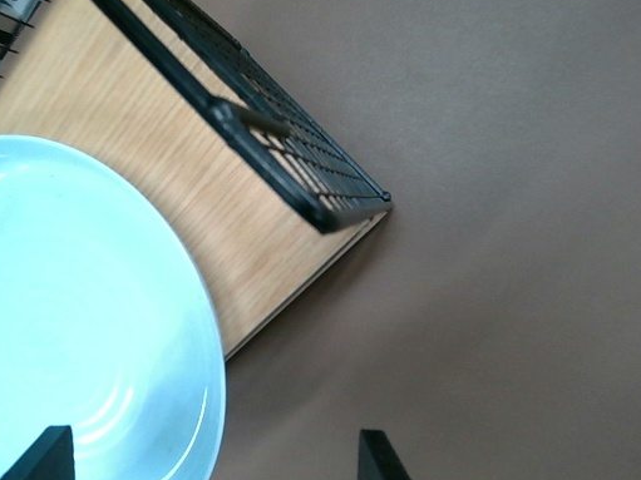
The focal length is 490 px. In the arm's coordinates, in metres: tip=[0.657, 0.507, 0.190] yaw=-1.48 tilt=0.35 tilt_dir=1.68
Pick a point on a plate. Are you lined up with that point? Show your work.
Plate: at (33, 298)
Going straight down, the gripper lands at: (328, 315)
Error right in the image: about -0.105 m
Error up in the image: about 0.038 m
Image right, in the arm's axes = (cos(yaw), sin(yaw)) = (cos(-1.48), sin(-1.48)) = (0.091, -0.996)
Image up, in the arm's axes = (-sin(yaw), cos(yaw)) = (0.996, 0.091)
Move = error right * image right + error up * image up = -0.105 * (0.091, -0.996) + 0.038 * (0.996, 0.091) = (0.028, 0.108) m
Goal = tip + move = (0.657, 0.507) + (0.028, 0.108) = (0.685, 0.615) m
Length of the move = sqrt(0.028^2 + 0.108^2) = 0.112 m
Lined up (within 0.02 m)? 0.112 >= 0.02, so no
